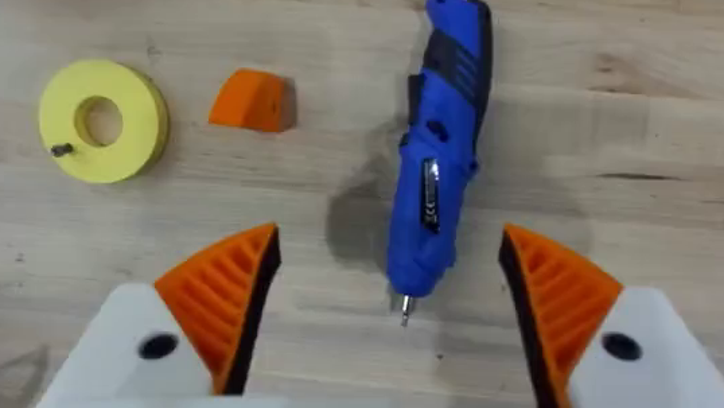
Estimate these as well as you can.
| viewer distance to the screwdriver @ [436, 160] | 32.2 centimetres |
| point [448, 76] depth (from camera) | 32.1 centimetres |
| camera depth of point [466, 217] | 36.8 centimetres |
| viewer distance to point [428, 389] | 38.5 centimetres |
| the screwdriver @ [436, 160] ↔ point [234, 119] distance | 12.9 centimetres |
